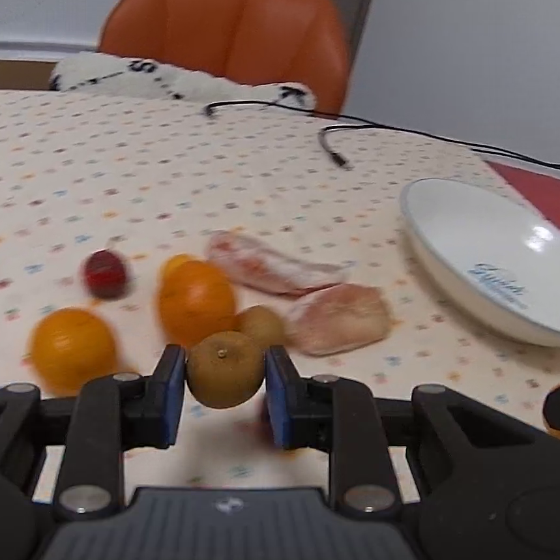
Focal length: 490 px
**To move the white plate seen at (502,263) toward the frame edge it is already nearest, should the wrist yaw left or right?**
Left.

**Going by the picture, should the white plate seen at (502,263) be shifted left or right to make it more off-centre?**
Right.

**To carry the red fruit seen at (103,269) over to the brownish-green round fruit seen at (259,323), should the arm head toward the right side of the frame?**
Yes.

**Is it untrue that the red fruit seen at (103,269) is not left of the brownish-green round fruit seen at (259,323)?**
Yes.

